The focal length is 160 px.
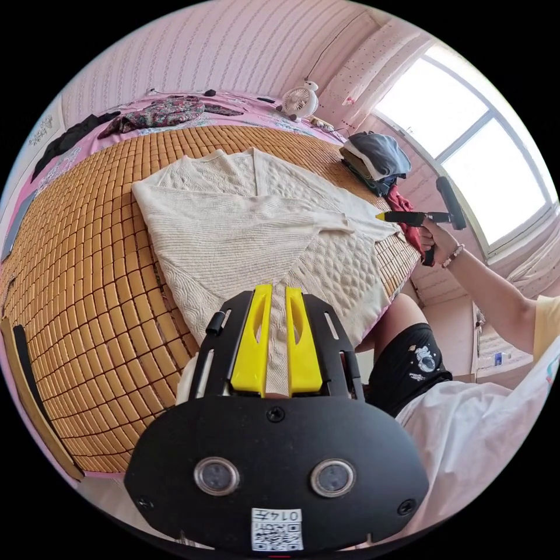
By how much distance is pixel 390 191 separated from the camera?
0.588 meters

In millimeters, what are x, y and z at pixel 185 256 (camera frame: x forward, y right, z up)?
(204, -133, 40)

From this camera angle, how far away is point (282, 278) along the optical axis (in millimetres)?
251

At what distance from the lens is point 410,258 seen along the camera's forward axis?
49.7 cm

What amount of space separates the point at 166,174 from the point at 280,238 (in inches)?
10.82

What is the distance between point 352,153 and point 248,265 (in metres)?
0.651

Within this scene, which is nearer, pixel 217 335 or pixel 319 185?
pixel 217 335

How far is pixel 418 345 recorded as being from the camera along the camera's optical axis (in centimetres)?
27.3

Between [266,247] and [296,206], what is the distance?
0.138 m

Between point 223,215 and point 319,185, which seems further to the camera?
point 319,185

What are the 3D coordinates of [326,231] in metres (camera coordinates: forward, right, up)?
(0.331, 0.096, 0.113)

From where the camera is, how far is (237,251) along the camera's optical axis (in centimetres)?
24.0

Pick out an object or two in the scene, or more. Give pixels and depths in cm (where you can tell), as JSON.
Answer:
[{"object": "white cardigan", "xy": [256, 232], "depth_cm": 26.5}, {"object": "bamboo mat", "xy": [93, 280]}]

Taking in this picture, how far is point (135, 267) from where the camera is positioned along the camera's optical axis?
0.176 metres

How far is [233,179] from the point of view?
11.67 inches

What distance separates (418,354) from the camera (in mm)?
259

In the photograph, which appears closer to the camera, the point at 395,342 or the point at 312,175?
the point at 395,342

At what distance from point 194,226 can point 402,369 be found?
1.535ft
